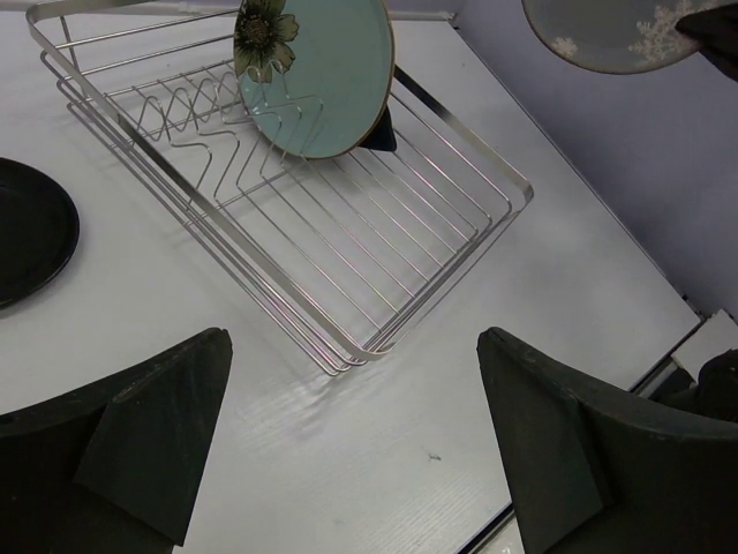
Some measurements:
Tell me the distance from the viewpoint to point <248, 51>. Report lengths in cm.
around 49.9 centimeters
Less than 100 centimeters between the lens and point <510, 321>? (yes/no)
yes
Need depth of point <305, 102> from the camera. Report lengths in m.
around 0.493 meters
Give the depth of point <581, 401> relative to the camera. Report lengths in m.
around 0.083 meters
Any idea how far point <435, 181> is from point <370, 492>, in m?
around 0.399 meters
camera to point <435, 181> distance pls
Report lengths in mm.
around 610 millimeters
